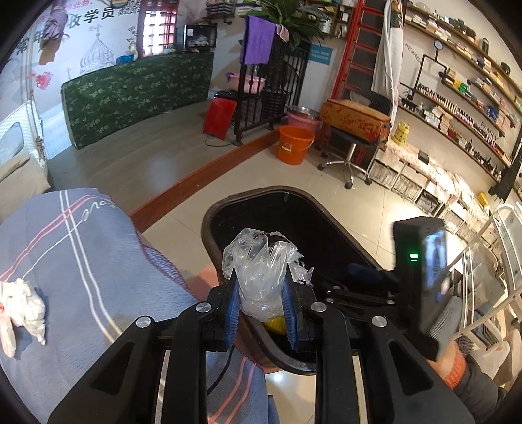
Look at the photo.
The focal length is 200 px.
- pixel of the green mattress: <137, 95>
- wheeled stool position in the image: <349, 153>
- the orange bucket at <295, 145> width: 0.23 m
